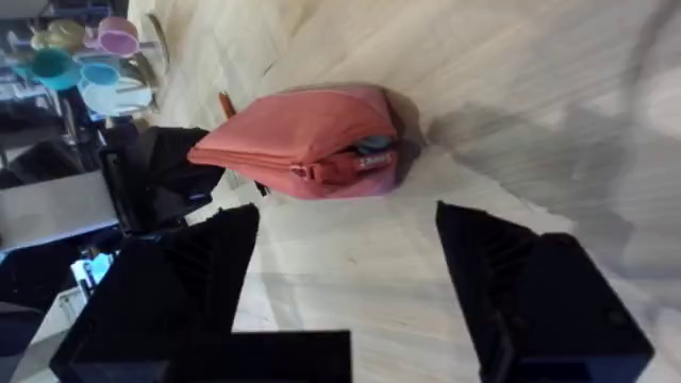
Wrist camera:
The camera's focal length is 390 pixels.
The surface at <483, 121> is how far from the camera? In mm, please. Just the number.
225
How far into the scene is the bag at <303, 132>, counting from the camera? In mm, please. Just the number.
252
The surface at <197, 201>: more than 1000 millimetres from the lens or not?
No.
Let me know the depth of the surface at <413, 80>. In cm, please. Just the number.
25.6
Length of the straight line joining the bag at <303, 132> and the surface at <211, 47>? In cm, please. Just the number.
31.8
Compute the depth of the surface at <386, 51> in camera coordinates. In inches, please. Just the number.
10.5
